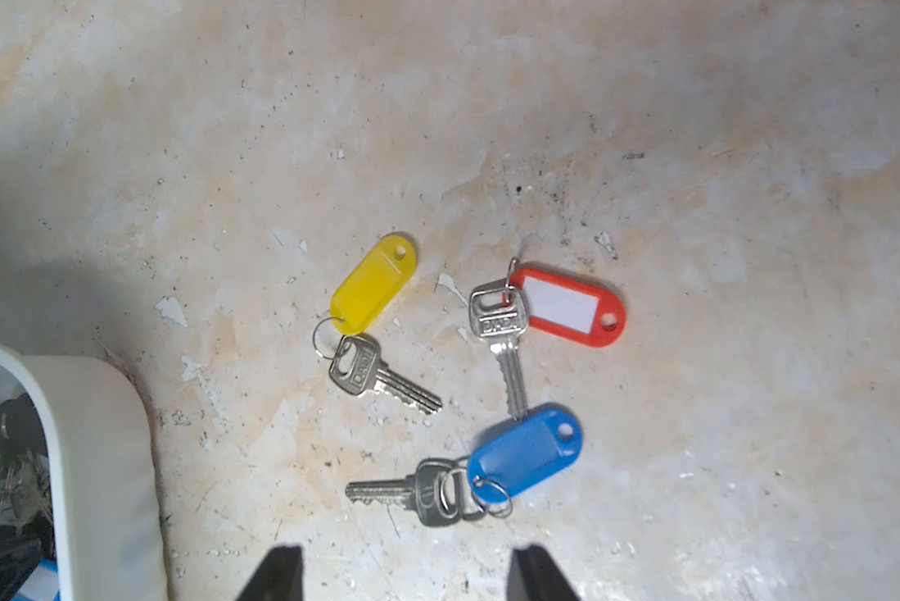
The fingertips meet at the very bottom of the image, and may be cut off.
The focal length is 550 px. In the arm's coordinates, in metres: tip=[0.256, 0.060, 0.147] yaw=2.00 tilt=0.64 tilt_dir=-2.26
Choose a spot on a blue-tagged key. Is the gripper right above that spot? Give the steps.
Blue-tagged key: pixel (524, 452)
Going straight down, the gripper lands at: (490, 435)
Error right in the image: about 0.013 m
Error up in the image: about -0.005 m
Image right, in the arm's axes = (cos(yaw), sin(yaw)) = (cos(2.00), sin(2.00)) = (-0.416, 0.909)
Image up, in the arm's axes = (-sin(yaw), cos(yaw)) = (-0.909, -0.416)
Move = error right * image right + error up * image up = 0.013 * (-0.416, 0.909) + (-0.005) * (-0.909, -0.416) = (-0.001, 0.014) m
New position = tip + move = (0.256, 0.060) + (-0.001, 0.014) = (0.255, 0.074) m
Distance to move = sqrt((-0.001)^2 + 0.014^2) = 0.014 m
Lined up (within 0.02 m)? 0.014 < 0.02, so yes
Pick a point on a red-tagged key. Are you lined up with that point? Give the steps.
Red-tagged key: pixel (566, 307)
Going straight down, the gripper lands at: (490, 435)
Error right in the image: about 0.030 m
Error up in the image: about 0.049 m
Image right, in the arm's axes = (cos(yaw), sin(yaw)) = (cos(2.00), sin(2.00)) = (-0.416, 0.909)
Image up, in the arm's axes = (-sin(yaw), cos(yaw)) = (-0.909, -0.416)
Move = error right * image right + error up * image up = 0.030 * (-0.416, 0.909) + 0.049 * (-0.909, -0.416) = (-0.057, 0.007) m
New position = tip + move = (0.256, 0.060) + (-0.057, 0.007) = (0.199, 0.067) m
Distance to move = sqrt((-0.057)^2 + 0.007^2) = 0.057 m
Lined up (within 0.02 m)? 0.057 >= 0.02, so no
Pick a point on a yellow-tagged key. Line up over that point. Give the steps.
Yellow-tagged key: pixel (373, 283)
Going straight down, the gripper lands at: (490, 435)
Error right in the image: about -0.050 m
Error up in the image: about 0.059 m
Image right, in the arm's axes = (cos(yaw), sin(yaw)) = (cos(2.00), sin(2.00)) = (-0.416, 0.909)
Image up, in the arm's axes = (-sin(yaw), cos(yaw)) = (-0.909, -0.416)
Move = error right * image right + error up * image up = -0.050 * (-0.416, 0.909) + 0.059 * (-0.909, -0.416) = (-0.033, -0.070) m
New position = tip + move = (0.256, 0.060) + (-0.033, -0.070) = (0.223, -0.010) m
Distance to move = sqrt((-0.033)^2 + (-0.070)^2) = 0.077 m
Lined up already (within 0.02 m)? 0.077 >= 0.02, so no
